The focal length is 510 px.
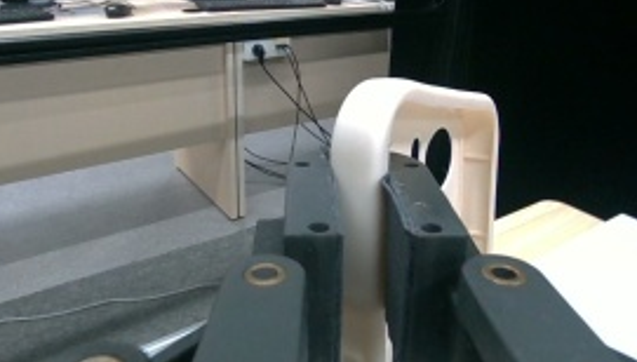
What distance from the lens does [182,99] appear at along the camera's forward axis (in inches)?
65.68

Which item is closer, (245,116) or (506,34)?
(506,34)

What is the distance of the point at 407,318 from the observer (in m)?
0.08

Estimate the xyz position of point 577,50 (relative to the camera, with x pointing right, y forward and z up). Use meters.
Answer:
(0.629, 1.236, 0.318)

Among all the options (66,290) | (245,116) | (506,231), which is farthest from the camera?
(245,116)

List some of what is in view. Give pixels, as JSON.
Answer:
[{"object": "case", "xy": [412, 128]}]

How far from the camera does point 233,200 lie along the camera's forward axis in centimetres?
193.9

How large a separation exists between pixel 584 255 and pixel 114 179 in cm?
206.6

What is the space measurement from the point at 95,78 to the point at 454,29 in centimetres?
105.9

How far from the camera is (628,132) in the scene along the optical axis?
1192 mm

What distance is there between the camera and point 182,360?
0.221ft

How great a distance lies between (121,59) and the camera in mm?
1520

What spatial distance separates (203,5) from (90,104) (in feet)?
1.55

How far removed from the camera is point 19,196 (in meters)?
2.07

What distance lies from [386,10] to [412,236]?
4.495 ft

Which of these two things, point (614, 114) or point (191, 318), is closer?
point (614, 114)

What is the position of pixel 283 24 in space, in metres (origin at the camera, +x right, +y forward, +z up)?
(-0.083, 1.177, 0.365)

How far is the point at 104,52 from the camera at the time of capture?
983 mm
